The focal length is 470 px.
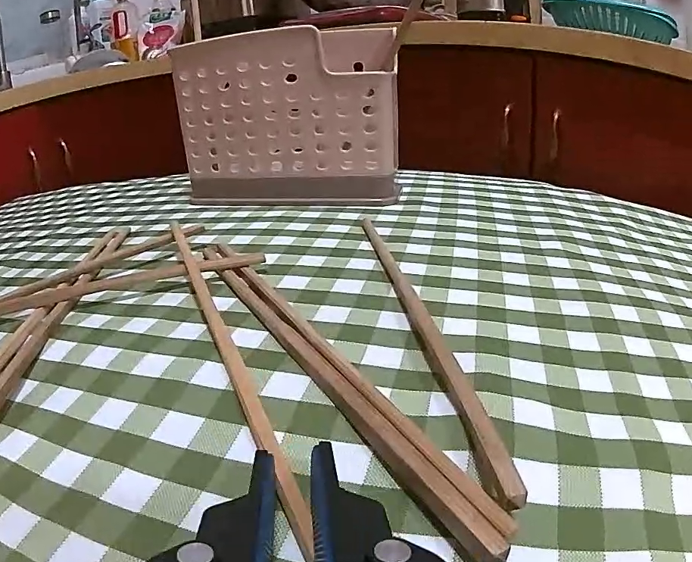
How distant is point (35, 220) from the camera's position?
1.392 ft

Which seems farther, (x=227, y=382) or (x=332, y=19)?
(x=332, y=19)

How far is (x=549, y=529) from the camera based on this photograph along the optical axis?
0.102m

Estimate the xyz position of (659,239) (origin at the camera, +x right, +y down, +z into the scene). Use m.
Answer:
(0.250, -0.042, 0.309)

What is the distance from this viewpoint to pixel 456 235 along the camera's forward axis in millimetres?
300

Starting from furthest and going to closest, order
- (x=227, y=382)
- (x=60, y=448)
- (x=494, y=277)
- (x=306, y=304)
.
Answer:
(x=494, y=277) → (x=306, y=304) → (x=227, y=382) → (x=60, y=448)

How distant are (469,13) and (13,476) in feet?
3.029

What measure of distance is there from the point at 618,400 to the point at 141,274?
244mm

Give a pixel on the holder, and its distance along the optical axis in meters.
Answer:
[287,127], 0.344 meters

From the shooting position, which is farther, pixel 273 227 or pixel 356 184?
pixel 356 184

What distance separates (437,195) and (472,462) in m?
0.294

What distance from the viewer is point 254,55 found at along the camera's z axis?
1.054 ft

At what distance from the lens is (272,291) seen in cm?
21.7

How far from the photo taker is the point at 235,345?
18.5 cm

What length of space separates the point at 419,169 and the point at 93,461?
67.9 cm

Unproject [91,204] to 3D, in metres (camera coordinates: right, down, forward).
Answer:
(-0.273, -0.092, 0.449)

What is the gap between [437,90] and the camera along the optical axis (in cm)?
65.7

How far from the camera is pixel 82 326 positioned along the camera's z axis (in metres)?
0.203
